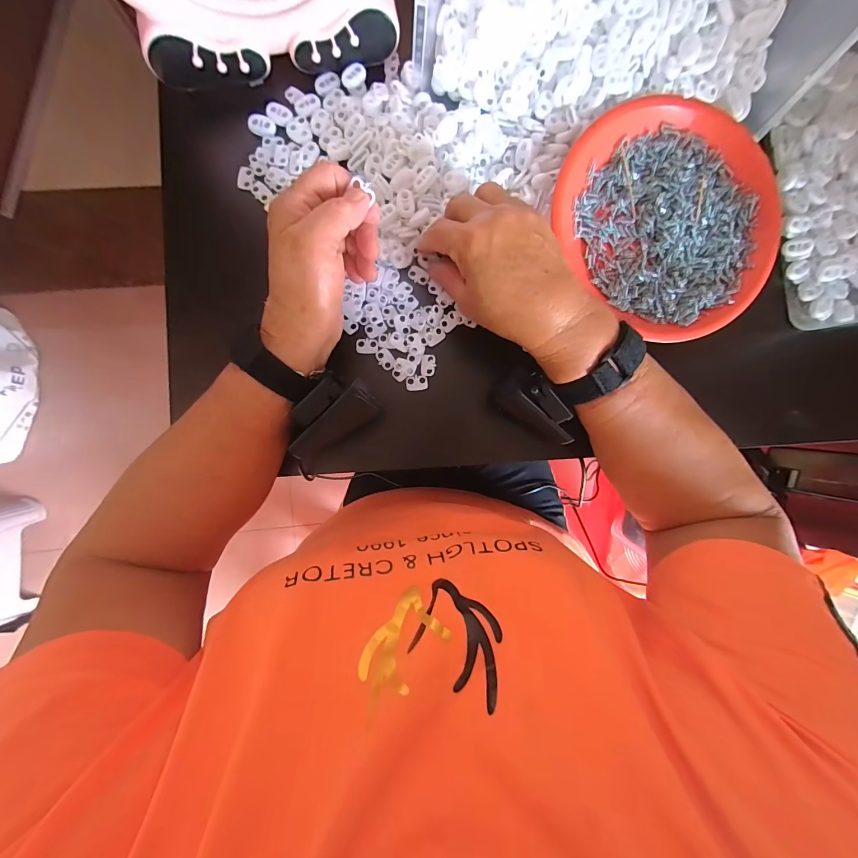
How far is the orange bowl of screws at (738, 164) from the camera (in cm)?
31.9
